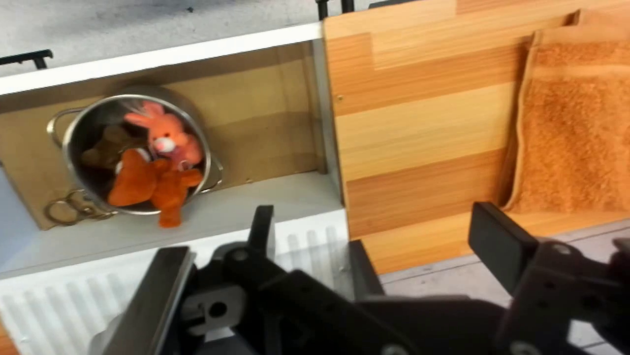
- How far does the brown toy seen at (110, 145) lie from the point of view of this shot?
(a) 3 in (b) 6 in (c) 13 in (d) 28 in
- c
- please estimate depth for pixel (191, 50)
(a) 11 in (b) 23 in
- a
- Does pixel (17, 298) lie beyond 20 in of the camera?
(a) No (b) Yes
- a
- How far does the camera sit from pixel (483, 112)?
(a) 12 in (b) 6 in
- a
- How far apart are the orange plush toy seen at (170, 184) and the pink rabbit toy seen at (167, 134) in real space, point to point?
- 2 in.
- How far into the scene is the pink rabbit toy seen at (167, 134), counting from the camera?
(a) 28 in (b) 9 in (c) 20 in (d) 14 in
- d
